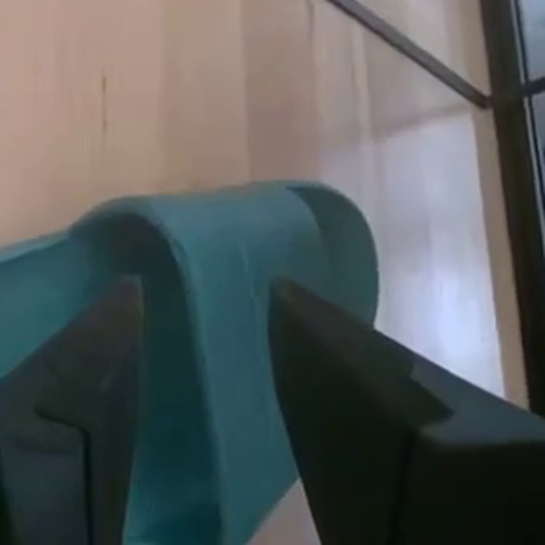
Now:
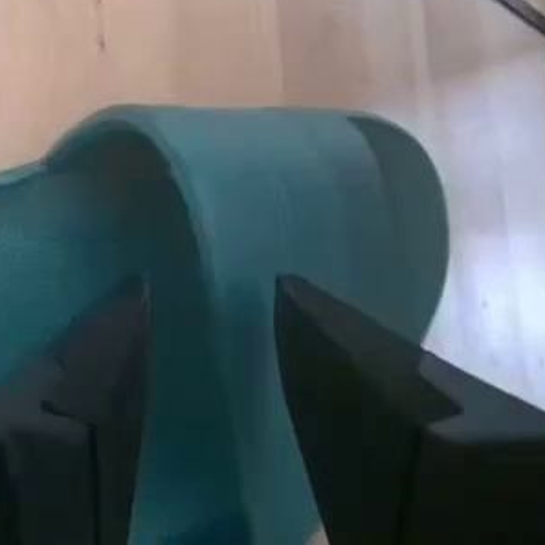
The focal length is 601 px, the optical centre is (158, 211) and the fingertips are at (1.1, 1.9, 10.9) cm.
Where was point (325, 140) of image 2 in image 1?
[277, 208]
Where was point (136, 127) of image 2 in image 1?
[136, 211]
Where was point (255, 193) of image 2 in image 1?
[226, 255]
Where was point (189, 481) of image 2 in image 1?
[179, 478]
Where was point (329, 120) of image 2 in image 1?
[280, 192]
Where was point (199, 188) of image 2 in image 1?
[186, 253]
